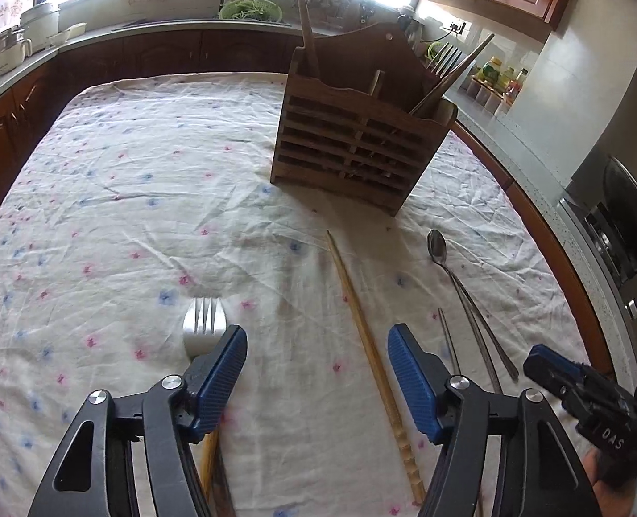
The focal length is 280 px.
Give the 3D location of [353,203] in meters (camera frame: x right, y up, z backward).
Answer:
(0.037, 0.057, -0.285)

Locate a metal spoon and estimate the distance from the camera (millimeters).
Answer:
(438, 246), 270 millimeters

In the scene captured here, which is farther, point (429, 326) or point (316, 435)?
point (429, 326)

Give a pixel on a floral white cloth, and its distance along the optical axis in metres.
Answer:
(127,188), 0.218 metres

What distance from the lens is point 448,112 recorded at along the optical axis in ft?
0.658

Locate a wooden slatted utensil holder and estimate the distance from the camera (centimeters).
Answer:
[351, 144], 23.4 centimeters

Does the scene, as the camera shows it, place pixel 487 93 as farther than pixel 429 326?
Yes

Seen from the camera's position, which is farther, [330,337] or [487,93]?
[487,93]

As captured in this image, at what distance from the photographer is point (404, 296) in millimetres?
231

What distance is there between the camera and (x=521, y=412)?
5.6 cm

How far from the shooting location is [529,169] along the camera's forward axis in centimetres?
48.4

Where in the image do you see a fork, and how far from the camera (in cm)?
(204, 317), 16.8 cm

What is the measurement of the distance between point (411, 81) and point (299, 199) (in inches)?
6.71

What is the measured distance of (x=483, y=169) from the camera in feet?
1.547

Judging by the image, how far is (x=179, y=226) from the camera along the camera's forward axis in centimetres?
21.0

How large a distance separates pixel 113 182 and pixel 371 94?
0.261 m

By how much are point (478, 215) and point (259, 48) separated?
3.533 ft

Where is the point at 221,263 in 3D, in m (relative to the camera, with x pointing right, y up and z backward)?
(-0.075, -0.004, -0.202)

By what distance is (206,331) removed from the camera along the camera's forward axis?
15.9 centimetres

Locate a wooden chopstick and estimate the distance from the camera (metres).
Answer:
(368, 349), 0.193 metres

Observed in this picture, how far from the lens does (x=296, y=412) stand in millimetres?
153

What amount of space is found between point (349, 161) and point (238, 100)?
24.9cm
